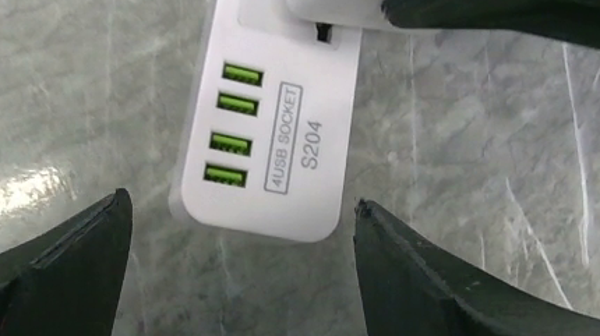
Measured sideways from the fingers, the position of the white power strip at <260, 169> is 0.2 inches right.
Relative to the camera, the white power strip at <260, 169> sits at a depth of 6.3 inches.
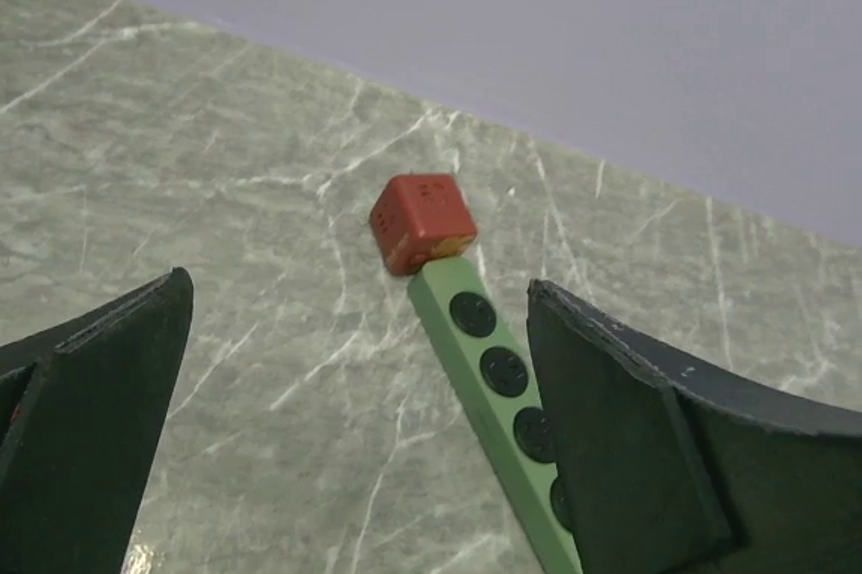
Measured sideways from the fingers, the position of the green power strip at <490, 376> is 3.1 inches right.
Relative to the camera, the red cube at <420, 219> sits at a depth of 16.3 inches.
